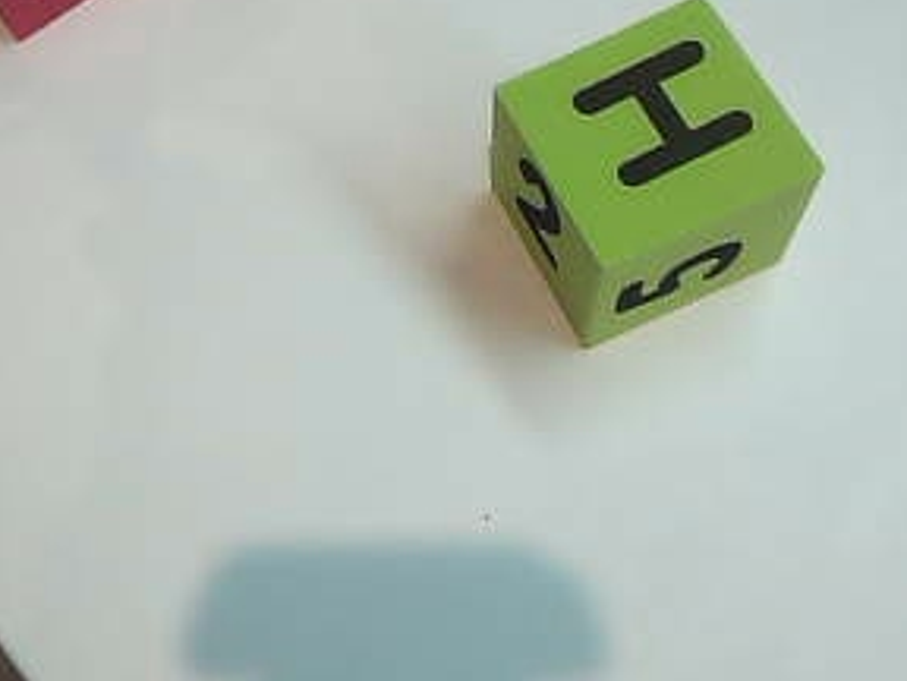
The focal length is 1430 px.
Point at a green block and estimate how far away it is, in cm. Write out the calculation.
Pixel: (656, 174)
Endpoints: (520, 230), (778, 106)
Span in pixels = √((778 − 520)² + (230 − 106)²) = 286 px
Real span ≈ 6.5 cm
Depth = focal length × real span ÷ span in pixels = 1430 × 6.5 ÷ 286 = 32.5 cm
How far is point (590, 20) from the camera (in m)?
0.378
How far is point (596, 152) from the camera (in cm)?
30.9
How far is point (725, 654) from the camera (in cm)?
31.5
